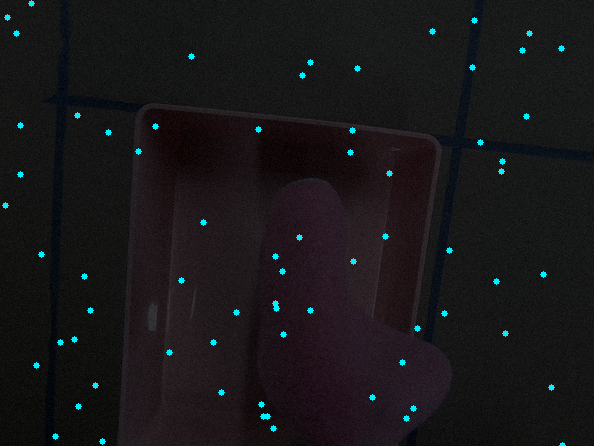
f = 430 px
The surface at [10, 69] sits 42.2 cm from the camera.
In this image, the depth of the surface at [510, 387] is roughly 48.9 cm.
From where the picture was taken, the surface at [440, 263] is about 46.7 cm away.
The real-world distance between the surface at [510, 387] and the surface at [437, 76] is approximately 35.6 cm.
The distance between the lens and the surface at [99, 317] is 45.8 cm.
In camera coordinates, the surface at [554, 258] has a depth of 47.2 cm.
